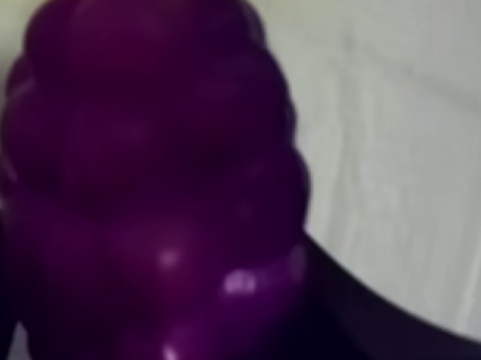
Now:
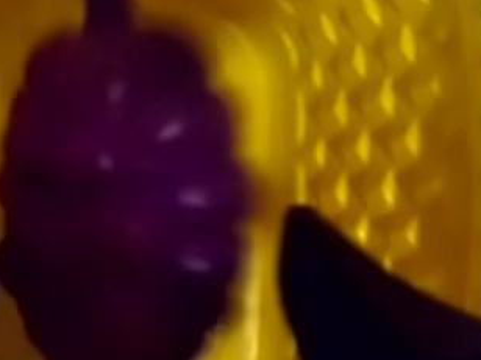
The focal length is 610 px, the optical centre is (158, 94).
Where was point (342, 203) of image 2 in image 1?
out of view
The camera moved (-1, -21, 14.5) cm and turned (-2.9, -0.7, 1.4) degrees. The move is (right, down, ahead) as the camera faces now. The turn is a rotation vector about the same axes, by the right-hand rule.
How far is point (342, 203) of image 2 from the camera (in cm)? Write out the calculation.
Same point in image 1: out of view, so can't triangulate
Depth ≈ 20.1 cm
